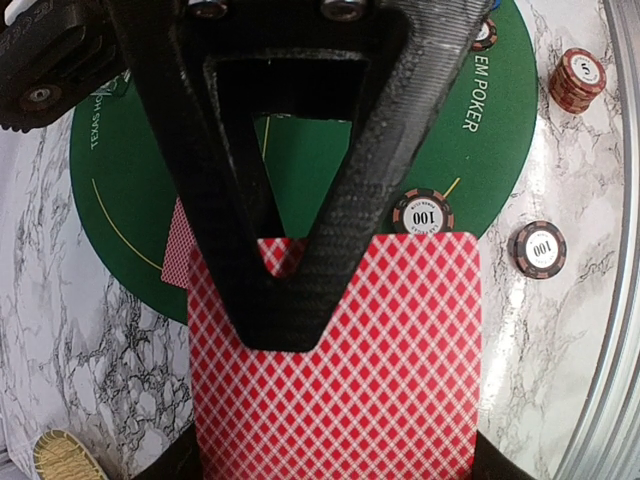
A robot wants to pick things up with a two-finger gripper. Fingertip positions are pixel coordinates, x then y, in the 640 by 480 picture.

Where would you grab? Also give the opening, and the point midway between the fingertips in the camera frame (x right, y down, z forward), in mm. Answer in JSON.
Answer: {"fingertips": [[533, 207], [542, 293]], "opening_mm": 62, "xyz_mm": [150, 3, 206]}

